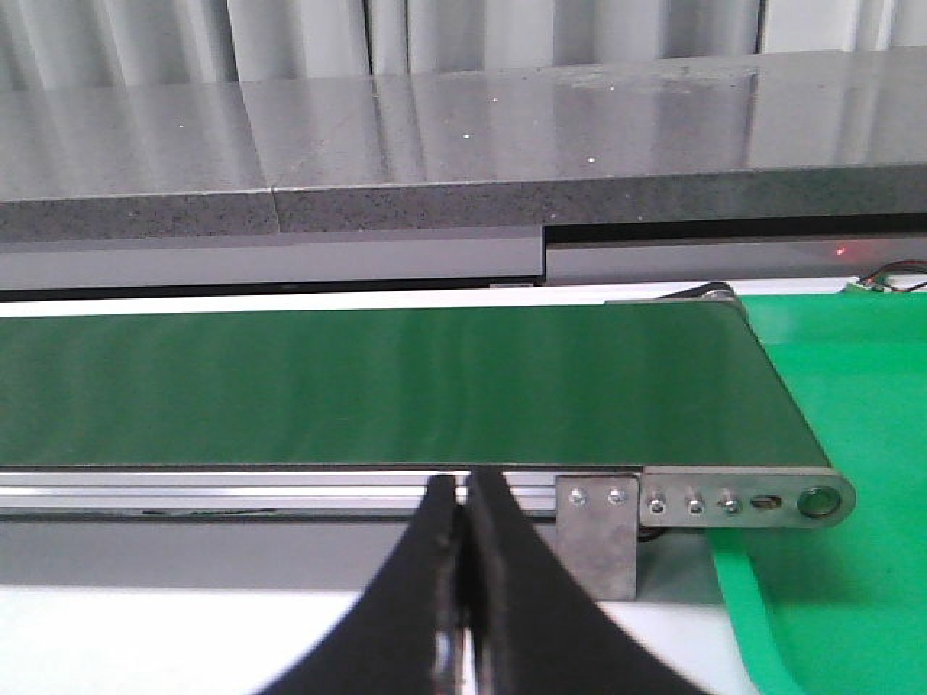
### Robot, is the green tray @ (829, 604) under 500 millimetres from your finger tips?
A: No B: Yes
B

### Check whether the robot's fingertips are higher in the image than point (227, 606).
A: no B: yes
B

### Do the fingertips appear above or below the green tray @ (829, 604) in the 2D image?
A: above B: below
A

